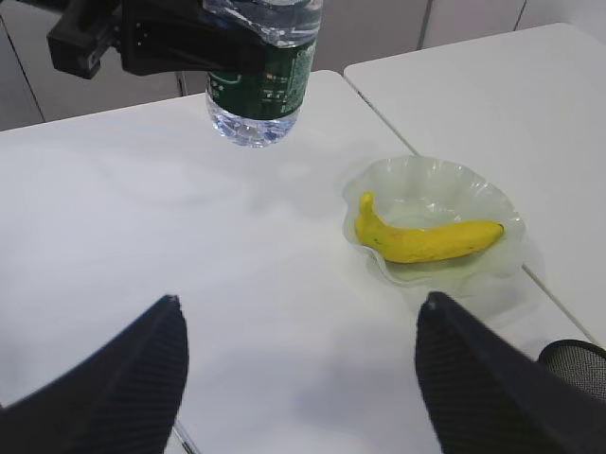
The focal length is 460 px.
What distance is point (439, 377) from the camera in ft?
0.338

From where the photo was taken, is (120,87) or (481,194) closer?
(481,194)

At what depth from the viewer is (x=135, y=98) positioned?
1417 millimetres

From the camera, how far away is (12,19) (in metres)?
1.186

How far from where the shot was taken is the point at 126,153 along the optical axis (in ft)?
2.308

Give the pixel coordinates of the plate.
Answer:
(473, 183)

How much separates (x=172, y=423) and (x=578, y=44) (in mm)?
1177

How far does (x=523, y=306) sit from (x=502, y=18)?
40.86 inches

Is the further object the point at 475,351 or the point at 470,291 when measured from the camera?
the point at 470,291

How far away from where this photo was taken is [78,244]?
57.8 cm

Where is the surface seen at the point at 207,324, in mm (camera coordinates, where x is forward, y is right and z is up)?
(507, -105, -127)

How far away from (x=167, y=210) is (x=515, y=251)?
17.32 inches

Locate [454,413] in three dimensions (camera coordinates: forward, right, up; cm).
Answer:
(9.6, 3.1, -4.2)

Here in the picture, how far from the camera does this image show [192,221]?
2.008ft

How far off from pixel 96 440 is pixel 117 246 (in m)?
0.548

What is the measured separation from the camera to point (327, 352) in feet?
1.612

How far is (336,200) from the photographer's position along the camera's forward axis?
0.651m

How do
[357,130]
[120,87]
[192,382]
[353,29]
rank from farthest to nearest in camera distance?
1. [353,29]
2. [120,87]
3. [357,130]
4. [192,382]
